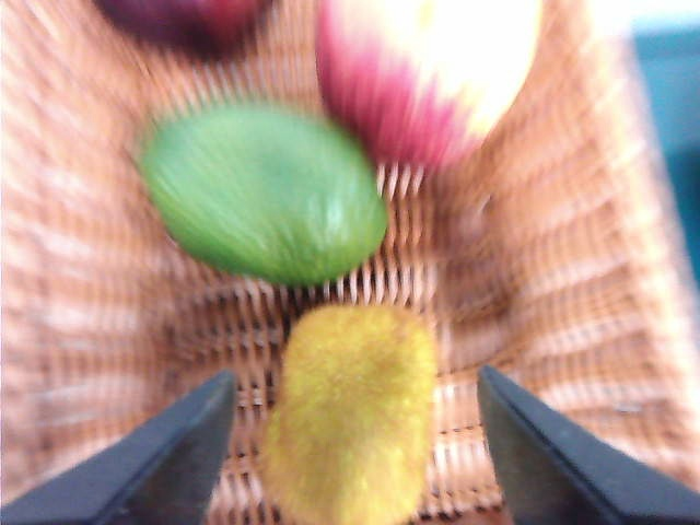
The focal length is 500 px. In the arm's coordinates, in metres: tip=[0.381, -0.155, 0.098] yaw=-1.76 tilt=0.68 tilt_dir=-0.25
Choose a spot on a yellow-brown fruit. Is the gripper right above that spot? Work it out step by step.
Yellow-brown fruit: pixel (348, 416)
Going straight down, the gripper lands at: (359, 388)
Error right in the picture ≈ -0.003 m
Error up in the picture ≈ -0.008 m
Picture right, in the arm's axes = (cos(yaw), sin(yaw)) = (cos(-1.76), sin(-1.76)) = (-0.188, -0.982)
Picture up, in the arm's axes = (-sin(yaw), cos(yaw)) = (0.982, -0.188)
Move = error right × picture right + error up × picture up = -0.003 × (-0.188, -0.982) + (-0.008) × (0.982, -0.188) = (-0.007, 0.004) m
Goal = tip + move = (0.381, -0.155) + (-0.007, 0.004) = (0.374, -0.151) m
Length of the move = √((-0.007)² + 0.004²) = 0.008 m
Lined up (within 0.02 m)? 0.008 < 0.02, so yes
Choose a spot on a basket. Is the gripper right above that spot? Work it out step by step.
Basket: pixel (569, 307)
Going straight down, the gripper lands at: (359, 388)
Error right in the picture ≈ 0.074 m
Error up in the picture ≈ 0.028 m
Picture right, in the arm's axes = (cos(yaw), sin(yaw)) = (cos(-1.76), sin(-1.76)) = (-0.188, -0.982)
Picture up, in the arm's axes = (-sin(yaw), cos(yaw)) = (0.982, -0.188)
Move = error right × picture right + error up × picture up = 0.074 × (-0.188, -0.982) + 0.028 × (0.982, -0.188) = (0.014, -0.078) m
Goal = tip + move = (0.381, -0.155) + (0.014, -0.078) = (0.395, -0.233) m
Length of the move = √(0.014² + (-0.078)²) = 0.079 m
Lined up (within 0.02 m)? 0.079 ≥ 0.02, so no
